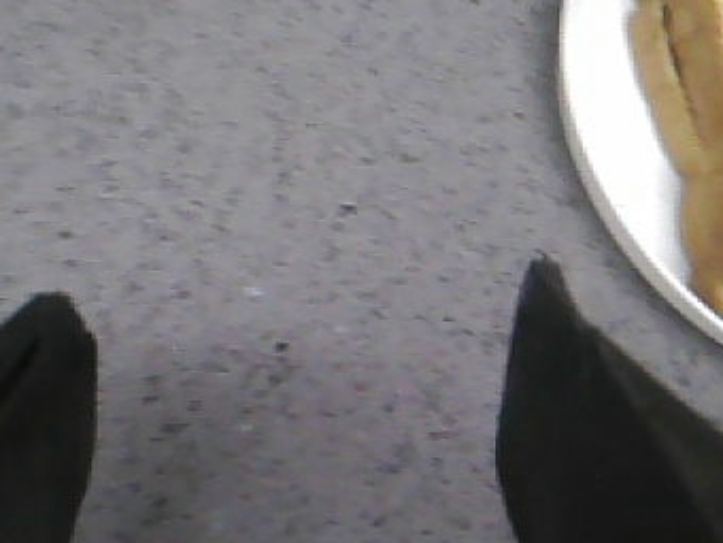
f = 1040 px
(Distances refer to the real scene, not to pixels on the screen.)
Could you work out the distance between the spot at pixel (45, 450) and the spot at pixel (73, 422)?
It's about 0.9 centimetres.
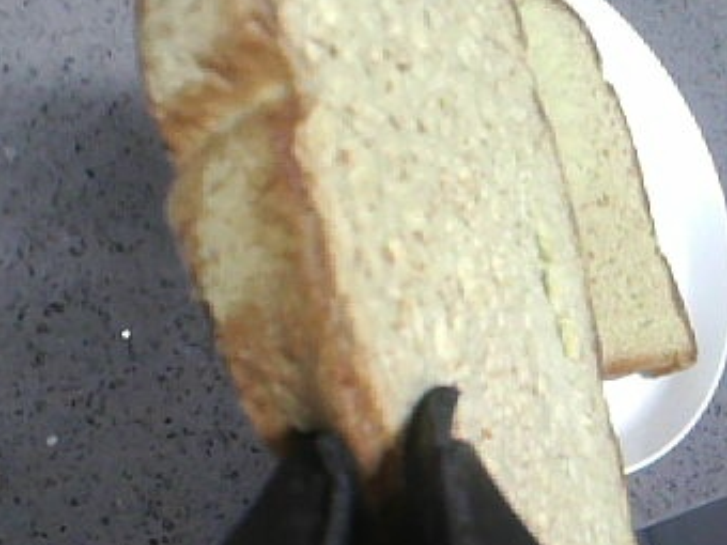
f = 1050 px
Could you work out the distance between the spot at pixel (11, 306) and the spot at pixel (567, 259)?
It's about 14.4 centimetres.
